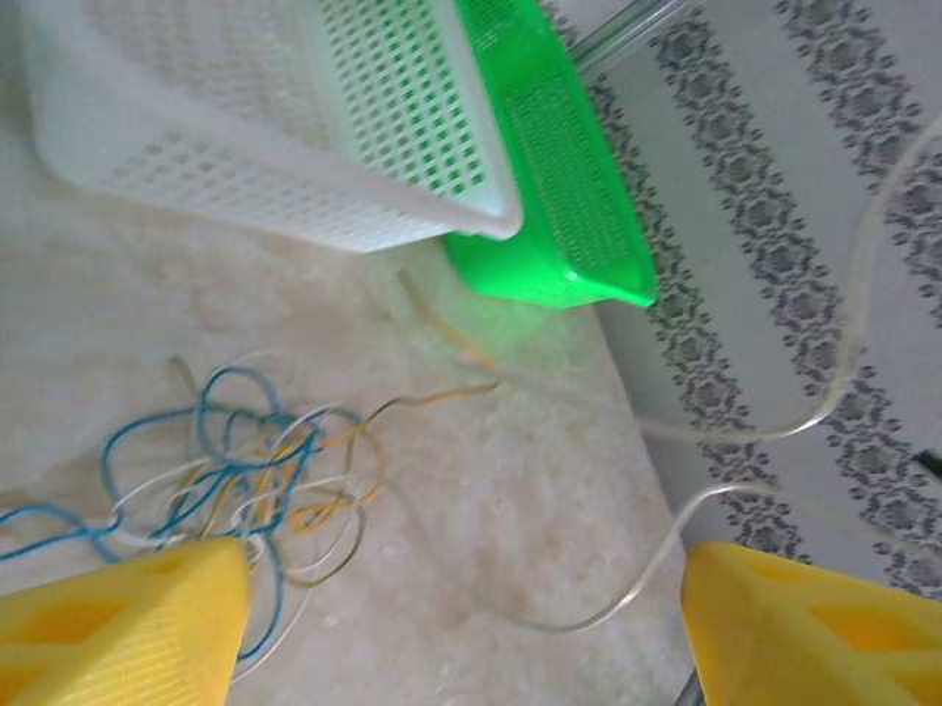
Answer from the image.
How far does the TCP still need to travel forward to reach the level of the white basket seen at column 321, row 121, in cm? 37 cm
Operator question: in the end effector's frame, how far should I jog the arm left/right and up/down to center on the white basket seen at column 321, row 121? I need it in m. left: 0.10 m and up: 0.04 m
